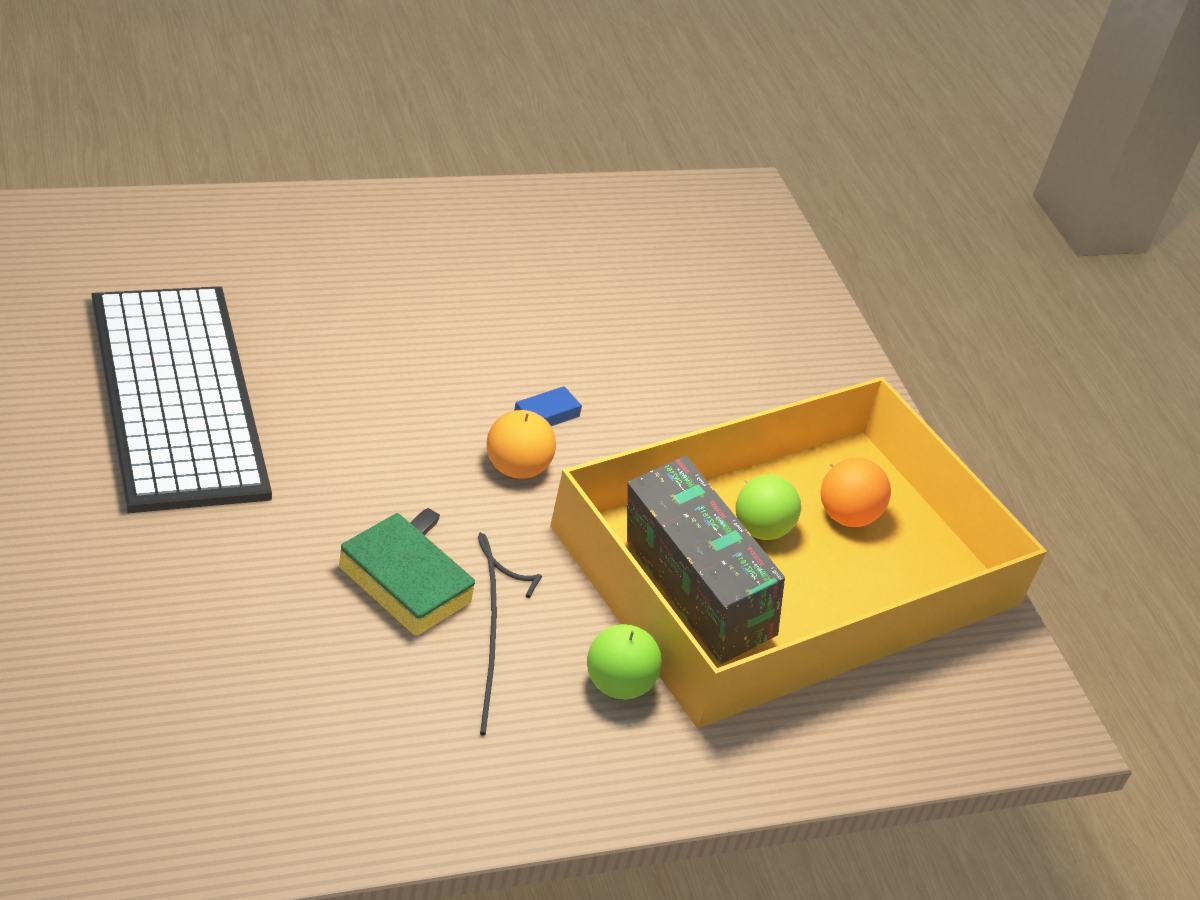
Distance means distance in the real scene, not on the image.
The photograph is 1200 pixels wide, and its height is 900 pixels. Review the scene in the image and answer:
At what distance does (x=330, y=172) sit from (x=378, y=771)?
1814 millimetres

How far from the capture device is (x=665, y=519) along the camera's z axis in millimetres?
1643

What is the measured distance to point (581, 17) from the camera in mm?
3657

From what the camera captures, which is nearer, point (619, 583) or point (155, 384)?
point (619, 583)

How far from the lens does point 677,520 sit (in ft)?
5.388

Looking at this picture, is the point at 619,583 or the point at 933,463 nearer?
the point at 619,583

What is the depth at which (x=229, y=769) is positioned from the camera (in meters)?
1.478

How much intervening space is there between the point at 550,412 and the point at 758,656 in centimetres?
38.8

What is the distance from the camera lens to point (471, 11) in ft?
11.814

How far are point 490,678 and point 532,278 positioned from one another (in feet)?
1.878

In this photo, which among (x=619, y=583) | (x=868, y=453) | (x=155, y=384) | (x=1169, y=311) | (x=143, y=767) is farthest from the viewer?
(x=1169, y=311)

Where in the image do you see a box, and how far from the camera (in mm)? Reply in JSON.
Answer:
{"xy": [704, 559], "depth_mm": 1613}

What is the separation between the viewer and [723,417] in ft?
6.221

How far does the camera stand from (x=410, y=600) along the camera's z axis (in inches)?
63.06

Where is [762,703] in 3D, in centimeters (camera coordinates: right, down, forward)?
(14.4, 22.4, 162.4)

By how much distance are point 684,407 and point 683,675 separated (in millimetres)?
390

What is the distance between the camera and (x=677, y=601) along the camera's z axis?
66.11 inches

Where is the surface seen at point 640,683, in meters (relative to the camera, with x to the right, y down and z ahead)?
(0.035, 0.199, 1.568)
